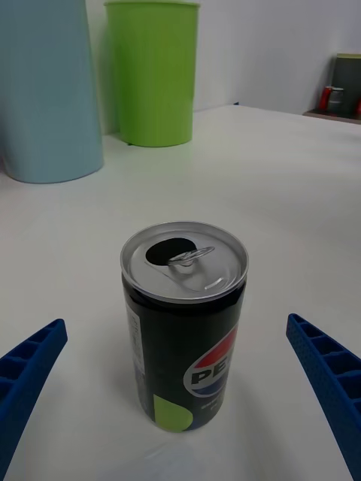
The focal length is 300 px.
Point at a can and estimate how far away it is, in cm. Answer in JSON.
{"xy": [183, 299], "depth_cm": 10.5}
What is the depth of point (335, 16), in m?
1.227
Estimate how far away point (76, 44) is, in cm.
36.7
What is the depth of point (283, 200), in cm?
38.9
